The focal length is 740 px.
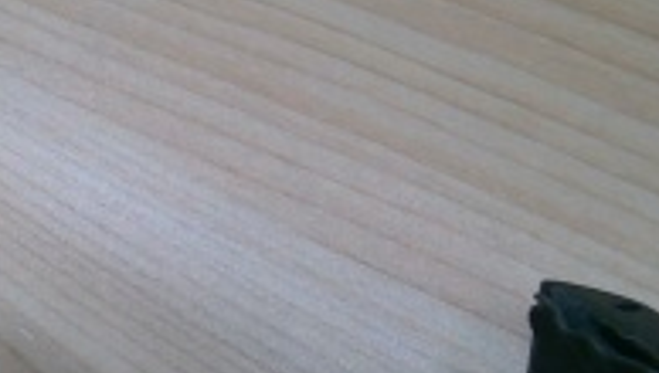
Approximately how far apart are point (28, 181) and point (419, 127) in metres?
0.069

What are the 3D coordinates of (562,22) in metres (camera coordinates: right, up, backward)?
(0.045, 0.032, -0.161)

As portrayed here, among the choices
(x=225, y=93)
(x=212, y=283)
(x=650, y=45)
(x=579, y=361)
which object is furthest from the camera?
(x=650, y=45)

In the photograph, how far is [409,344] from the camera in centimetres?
11.3

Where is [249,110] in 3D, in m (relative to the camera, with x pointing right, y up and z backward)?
(-0.015, 0.014, -0.135)

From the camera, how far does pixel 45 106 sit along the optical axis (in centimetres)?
12.9

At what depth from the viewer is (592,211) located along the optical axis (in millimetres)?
134

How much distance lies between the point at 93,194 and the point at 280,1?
5.8 cm

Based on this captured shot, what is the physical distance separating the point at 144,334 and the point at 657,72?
4.33 inches

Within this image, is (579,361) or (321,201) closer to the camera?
(579,361)

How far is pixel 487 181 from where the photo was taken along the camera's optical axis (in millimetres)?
134

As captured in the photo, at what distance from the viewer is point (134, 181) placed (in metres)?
0.122

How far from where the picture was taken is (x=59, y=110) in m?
0.129

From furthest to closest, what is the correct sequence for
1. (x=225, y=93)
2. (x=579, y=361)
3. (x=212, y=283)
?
(x=225, y=93) → (x=212, y=283) → (x=579, y=361)

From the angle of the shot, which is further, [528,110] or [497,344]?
[528,110]

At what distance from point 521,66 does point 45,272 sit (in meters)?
0.097

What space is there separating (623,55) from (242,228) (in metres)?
0.085

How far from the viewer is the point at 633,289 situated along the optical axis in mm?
125

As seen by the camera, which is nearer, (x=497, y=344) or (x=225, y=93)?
(x=497, y=344)

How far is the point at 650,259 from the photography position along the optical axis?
0.129 metres

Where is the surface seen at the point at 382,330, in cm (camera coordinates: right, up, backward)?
(0.8, -2.2, -11.4)

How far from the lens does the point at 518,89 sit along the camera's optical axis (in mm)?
148

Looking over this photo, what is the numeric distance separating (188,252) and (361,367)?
1.28 inches
